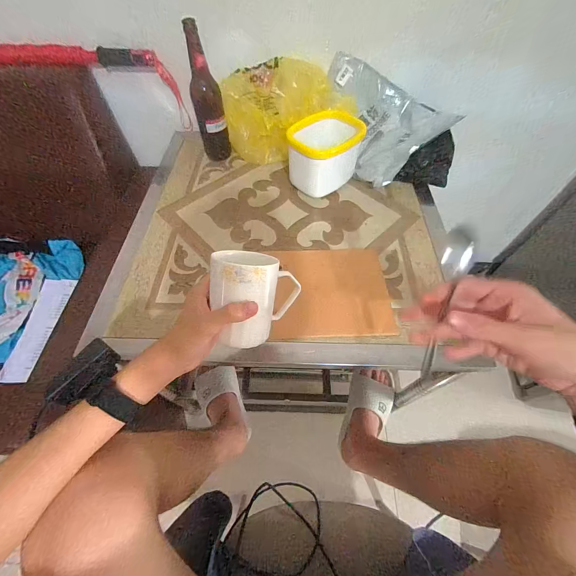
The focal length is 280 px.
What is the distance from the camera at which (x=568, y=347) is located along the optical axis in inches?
9.24

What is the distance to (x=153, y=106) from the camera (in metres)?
0.831

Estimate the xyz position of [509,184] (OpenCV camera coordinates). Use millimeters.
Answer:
(882, -414, 1109)

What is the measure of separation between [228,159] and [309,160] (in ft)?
0.769

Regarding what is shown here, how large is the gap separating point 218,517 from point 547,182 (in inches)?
53.49

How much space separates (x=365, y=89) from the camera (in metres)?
0.690

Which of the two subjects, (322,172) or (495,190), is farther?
(495,190)

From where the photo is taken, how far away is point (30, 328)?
765mm

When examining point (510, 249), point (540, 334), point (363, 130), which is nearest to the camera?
point (540, 334)

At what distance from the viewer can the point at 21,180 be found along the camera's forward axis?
2.704 feet

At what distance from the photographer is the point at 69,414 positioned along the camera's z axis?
0.891 feet

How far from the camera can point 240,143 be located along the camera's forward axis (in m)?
0.672

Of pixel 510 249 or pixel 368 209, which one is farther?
pixel 510 249

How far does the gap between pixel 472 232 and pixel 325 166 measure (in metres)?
1.042

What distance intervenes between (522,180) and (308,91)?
910 mm

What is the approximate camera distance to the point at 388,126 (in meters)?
0.719

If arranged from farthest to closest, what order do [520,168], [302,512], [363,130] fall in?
[520,168]
[363,130]
[302,512]

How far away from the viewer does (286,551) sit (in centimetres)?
36.0

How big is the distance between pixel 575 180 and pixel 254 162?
40.13 inches

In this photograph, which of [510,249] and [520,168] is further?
[510,249]

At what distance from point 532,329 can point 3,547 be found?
483 millimetres

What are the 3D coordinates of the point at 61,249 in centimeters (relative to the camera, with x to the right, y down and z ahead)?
(-71.1, -12.1, 87.5)

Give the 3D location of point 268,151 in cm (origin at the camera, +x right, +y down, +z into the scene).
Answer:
(-4.9, -34.1, 69.2)
